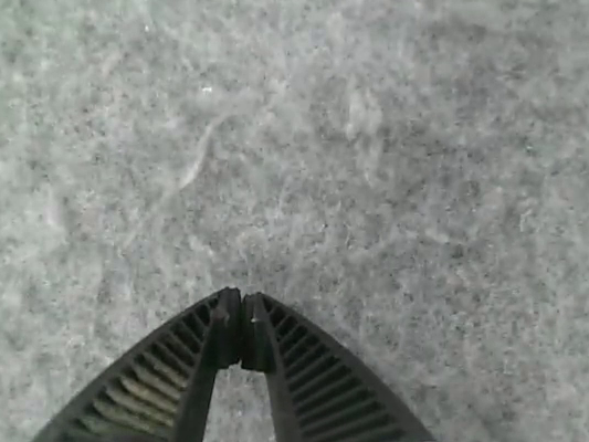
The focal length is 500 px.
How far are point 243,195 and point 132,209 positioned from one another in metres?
0.03

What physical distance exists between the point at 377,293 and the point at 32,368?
0.10m

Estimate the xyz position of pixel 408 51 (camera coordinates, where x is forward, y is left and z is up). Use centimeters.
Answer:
(15.4, -3.5, 5.2)

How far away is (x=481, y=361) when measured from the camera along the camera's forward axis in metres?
0.14

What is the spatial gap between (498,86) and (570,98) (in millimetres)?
23

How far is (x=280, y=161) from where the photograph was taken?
14.6 centimetres

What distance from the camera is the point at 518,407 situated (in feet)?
0.46

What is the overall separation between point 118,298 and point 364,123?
0.284ft

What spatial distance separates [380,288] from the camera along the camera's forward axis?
14.2cm

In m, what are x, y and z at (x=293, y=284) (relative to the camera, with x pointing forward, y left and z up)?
(0.141, 0.000, -0.018)

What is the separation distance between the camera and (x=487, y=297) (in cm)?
14.5

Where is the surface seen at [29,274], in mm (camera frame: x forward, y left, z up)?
(134, 72, -15)

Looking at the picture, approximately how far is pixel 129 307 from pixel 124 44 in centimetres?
7.7

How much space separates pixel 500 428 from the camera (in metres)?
0.14

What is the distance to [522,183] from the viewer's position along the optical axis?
0.15 meters

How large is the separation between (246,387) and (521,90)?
12.1 centimetres

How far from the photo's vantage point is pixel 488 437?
0.456ft

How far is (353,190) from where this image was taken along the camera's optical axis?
0.15 meters
